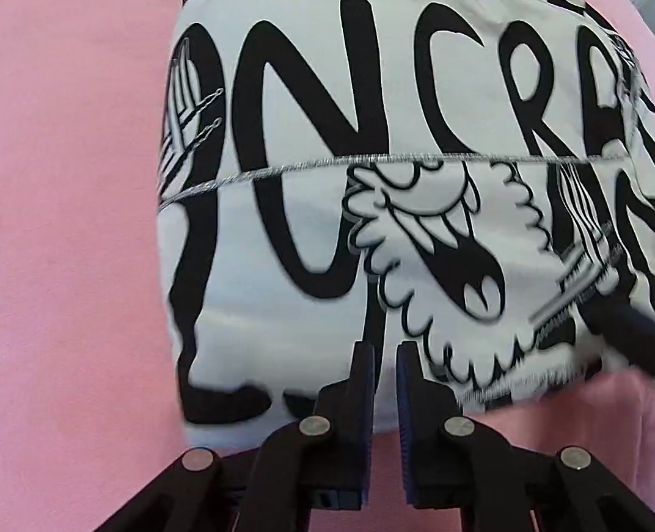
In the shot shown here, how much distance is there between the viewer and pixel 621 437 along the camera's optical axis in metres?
0.191

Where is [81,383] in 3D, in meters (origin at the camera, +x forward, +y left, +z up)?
(0.194, 0.158, -0.073)

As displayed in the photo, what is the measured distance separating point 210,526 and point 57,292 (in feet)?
0.721

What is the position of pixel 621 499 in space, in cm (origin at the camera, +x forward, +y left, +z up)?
(4.1, -4.9, -4.2)

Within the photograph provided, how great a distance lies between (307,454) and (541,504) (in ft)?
0.155

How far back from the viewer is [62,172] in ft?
0.710

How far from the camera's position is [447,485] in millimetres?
59

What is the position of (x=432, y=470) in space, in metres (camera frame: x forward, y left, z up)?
(0.063, -0.019, -0.039)

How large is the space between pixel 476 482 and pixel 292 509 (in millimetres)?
31

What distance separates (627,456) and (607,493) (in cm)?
24.6

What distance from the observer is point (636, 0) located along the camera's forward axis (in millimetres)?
649

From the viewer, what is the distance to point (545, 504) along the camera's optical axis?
0.174 feet

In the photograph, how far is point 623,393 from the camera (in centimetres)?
19.8

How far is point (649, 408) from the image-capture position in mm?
195

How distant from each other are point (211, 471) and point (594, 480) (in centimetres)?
7.1

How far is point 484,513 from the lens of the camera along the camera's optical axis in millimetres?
47

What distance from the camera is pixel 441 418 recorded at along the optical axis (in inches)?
3.03
